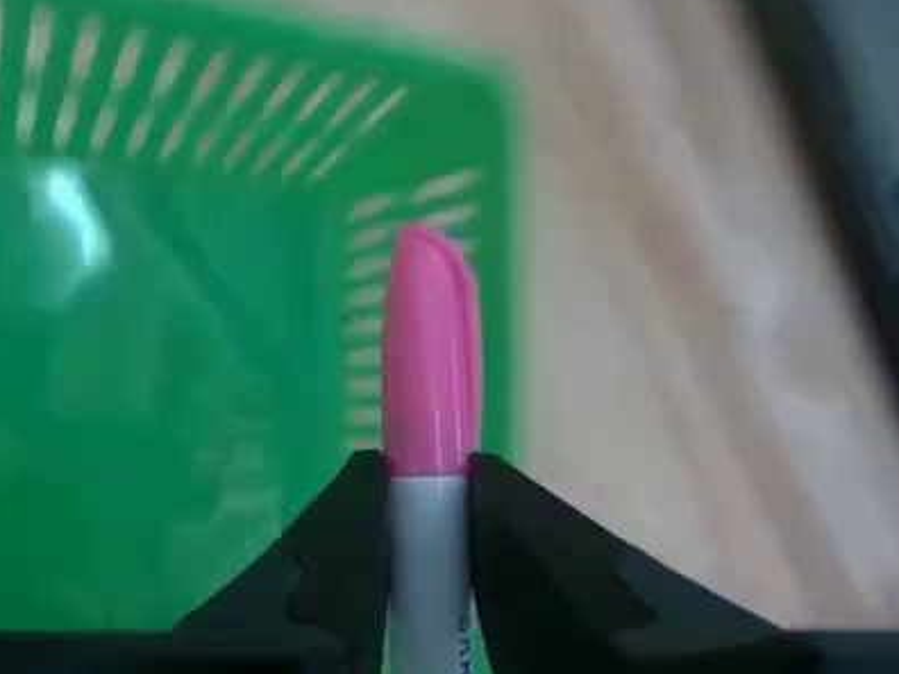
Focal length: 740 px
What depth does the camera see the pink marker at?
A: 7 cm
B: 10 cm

B

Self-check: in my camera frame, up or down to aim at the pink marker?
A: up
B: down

A

